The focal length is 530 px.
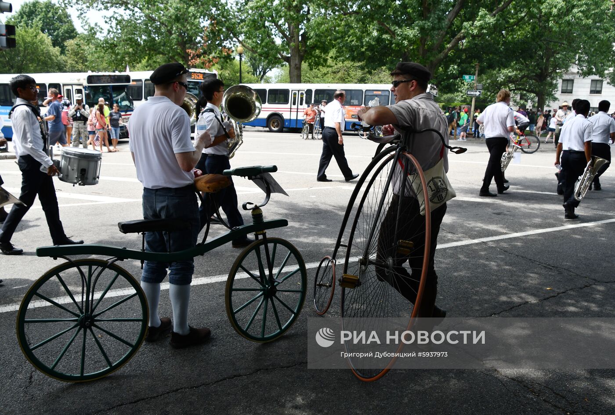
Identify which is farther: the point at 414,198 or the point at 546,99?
the point at 546,99

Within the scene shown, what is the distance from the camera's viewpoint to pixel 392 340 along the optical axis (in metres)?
3.83

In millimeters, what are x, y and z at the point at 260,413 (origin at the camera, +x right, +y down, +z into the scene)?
(-255, 1125, 2906)

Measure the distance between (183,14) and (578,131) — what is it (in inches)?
1239

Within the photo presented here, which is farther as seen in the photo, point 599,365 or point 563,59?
point 563,59

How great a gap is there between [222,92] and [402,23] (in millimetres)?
22869

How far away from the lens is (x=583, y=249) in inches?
248

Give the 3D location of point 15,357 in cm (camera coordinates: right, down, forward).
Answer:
(-191, 98, 348)

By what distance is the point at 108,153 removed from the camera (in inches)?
672

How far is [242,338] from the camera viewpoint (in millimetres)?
3857

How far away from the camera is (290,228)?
280 inches

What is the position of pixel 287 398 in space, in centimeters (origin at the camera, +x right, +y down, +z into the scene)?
(-11, 110, 307)

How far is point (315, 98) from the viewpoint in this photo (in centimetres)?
3238

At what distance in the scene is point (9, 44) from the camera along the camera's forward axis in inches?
420

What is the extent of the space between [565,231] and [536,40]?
2710 centimetres

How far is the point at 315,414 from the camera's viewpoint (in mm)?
2906

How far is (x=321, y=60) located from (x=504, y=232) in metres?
31.2

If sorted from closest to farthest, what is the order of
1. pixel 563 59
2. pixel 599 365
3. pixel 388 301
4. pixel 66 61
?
1. pixel 599 365
2. pixel 388 301
3. pixel 563 59
4. pixel 66 61

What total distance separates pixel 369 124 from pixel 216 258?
10.1 ft

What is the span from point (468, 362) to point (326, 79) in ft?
176

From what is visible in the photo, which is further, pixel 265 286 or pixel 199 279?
pixel 199 279

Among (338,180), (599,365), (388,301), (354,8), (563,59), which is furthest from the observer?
(563,59)

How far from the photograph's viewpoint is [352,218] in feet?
24.9
